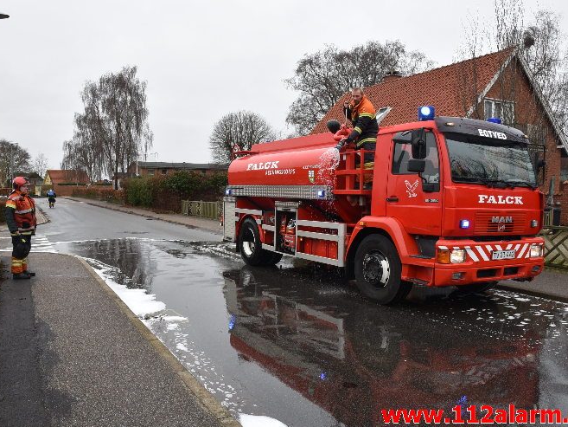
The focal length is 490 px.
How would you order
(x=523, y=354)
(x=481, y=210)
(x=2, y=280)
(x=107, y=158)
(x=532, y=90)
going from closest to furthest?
(x=523, y=354)
(x=481, y=210)
(x=2, y=280)
(x=532, y=90)
(x=107, y=158)

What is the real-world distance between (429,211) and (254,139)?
53.5 metres

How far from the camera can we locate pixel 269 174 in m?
10.1

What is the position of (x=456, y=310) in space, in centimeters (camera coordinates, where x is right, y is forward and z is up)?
(249, 715, -140)

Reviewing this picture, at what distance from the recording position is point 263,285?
8.97 metres

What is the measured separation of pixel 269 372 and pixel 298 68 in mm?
44272

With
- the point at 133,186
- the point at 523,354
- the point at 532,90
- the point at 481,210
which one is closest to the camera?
the point at 523,354

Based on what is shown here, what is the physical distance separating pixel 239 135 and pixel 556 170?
39.5 metres

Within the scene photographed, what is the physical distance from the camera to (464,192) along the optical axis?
6.48 meters

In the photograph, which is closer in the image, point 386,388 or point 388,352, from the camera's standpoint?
point 386,388

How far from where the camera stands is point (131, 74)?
5117cm

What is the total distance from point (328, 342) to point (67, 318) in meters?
3.24

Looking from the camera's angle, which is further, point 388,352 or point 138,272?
point 138,272

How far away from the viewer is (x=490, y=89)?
12882 mm

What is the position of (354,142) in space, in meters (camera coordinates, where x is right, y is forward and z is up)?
(1.15, 8.05, 1.15)

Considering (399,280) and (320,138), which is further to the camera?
(320,138)

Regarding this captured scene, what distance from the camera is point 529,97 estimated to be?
1274cm

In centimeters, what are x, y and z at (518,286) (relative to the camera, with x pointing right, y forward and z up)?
(407, 861, -126)

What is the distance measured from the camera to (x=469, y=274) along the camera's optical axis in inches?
256

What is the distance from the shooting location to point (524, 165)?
24.1 ft

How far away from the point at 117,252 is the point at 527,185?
10.3m

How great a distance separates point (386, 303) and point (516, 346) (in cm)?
202

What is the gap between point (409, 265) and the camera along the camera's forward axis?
6.85 m
